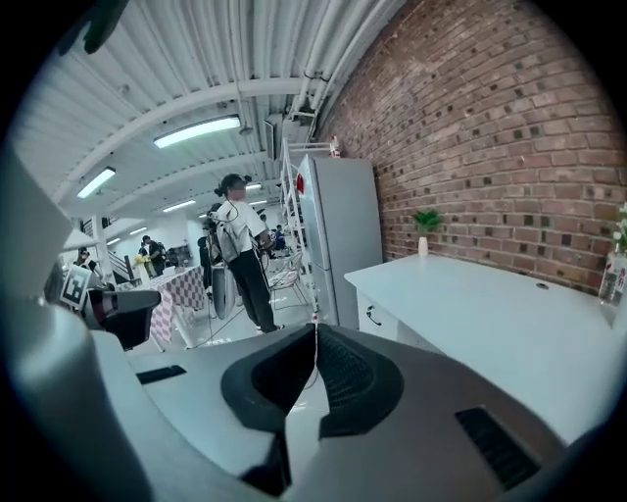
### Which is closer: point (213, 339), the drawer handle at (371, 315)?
The drawer handle at (371, 315).

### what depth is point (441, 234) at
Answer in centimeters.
71 centimeters.

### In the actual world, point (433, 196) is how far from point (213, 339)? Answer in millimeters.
2372 millimeters.

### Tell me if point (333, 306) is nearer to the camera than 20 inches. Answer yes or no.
No.

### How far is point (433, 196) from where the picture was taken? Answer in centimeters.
71 centimeters.

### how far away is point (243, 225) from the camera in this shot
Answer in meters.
1.13 meters.

